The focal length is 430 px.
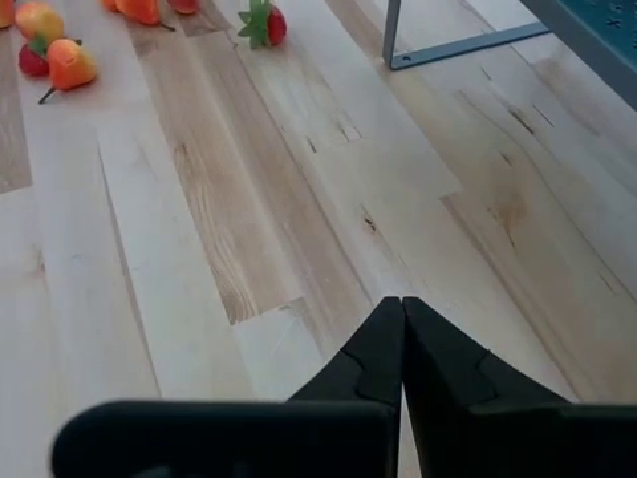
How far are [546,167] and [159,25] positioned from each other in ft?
1.134

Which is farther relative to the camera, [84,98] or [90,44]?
[90,44]

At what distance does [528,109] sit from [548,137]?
0.031 metres

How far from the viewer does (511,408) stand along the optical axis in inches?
2.07

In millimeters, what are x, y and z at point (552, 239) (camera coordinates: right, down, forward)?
(155, 0, 268)

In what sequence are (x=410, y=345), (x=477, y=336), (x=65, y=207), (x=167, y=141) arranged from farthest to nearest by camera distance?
1. (x=167, y=141)
2. (x=65, y=207)
3. (x=477, y=336)
4. (x=410, y=345)

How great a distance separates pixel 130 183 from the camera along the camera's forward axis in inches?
11.80

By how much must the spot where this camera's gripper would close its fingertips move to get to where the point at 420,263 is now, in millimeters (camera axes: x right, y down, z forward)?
(42, -4, 155)

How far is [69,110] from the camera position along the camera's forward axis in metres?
0.336

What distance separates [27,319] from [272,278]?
135 millimetres

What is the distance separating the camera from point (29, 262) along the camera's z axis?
271mm

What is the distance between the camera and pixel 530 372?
8.88 inches

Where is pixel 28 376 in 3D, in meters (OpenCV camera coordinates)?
(-0.149, 0.071, 0.236)

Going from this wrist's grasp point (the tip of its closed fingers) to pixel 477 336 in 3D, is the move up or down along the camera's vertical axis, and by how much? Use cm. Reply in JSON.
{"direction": "down", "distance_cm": 3.7}

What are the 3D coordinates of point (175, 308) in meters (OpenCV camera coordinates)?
(-0.080, 0.040, 0.252)

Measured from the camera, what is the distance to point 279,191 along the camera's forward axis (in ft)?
0.964

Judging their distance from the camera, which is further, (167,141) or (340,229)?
(167,141)

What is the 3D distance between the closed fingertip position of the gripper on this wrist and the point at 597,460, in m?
0.075

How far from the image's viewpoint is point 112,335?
24.5 centimetres

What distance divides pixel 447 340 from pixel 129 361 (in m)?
0.209

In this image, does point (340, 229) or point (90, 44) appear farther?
point (90, 44)

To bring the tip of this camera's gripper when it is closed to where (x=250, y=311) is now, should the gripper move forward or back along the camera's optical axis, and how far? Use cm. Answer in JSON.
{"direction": "forward", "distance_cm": 14.2}

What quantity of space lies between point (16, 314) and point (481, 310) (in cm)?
26.3

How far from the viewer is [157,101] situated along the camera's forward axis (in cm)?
34.0

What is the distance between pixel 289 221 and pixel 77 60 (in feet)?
0.671

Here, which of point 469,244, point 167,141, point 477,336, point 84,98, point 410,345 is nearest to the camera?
point 410,345

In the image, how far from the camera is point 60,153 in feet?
1.031
